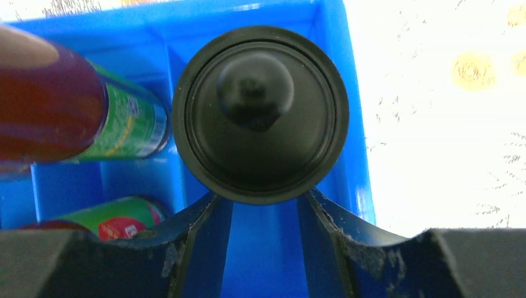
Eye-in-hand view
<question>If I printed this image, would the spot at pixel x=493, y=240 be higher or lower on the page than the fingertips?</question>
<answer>lower</answer>
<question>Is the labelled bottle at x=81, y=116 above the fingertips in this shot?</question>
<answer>yes</answer>
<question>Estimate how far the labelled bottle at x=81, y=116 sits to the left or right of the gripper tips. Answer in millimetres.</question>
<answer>74 to the left</answer>
